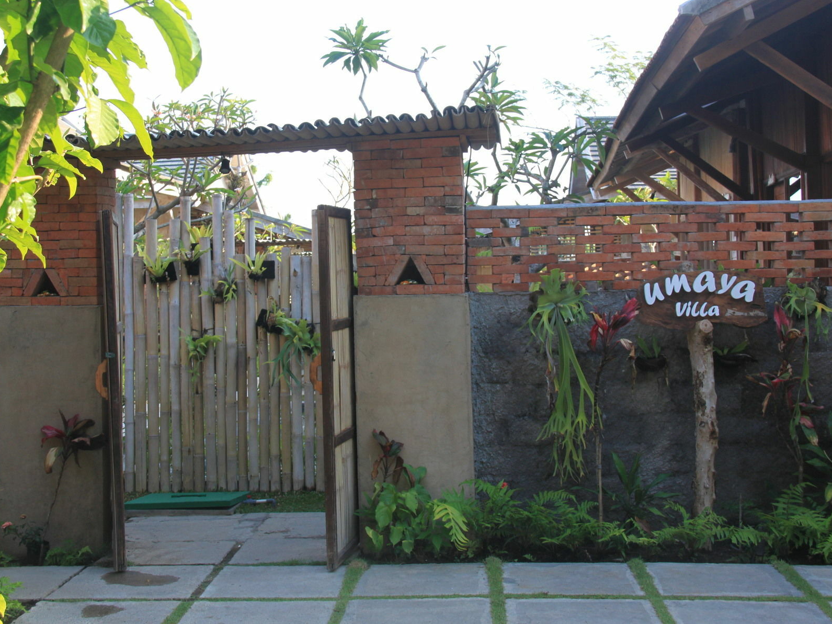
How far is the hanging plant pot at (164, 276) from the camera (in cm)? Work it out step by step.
Opposite edges: (149, 277), (176, 269)
Actual span ≈ 24.9 cm
Span in pixels = √((176 - 149)² + (277 - 269)²) = 28 px
Focal length ≈ 800 px
Depth = focal length × actual span / span in pixels = 800 × 24.9 / 28 = 711.4 cm
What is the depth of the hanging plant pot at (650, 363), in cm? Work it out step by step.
Opposite edges: (634, 365), (667, 362)
Actual span ≈ 21.7 cm
Span in pixels = √((667 - 634)² + (365 - 362)²) = 33 px
Depth = focal length × actual span / span in pixels = 800 × 21.7 / 33 = 526.1 cm
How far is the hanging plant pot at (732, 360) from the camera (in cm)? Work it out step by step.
Opposite edges: (713, 357), (756, 361)
Actual span ≈ 28.4 cm
Span in pixels = √((756 - 713)² + (361 - 357)²) = 43 px
Depth = focal length × actual span / span in pixels = 800 × 28.4 / 43 = 528.4 cm
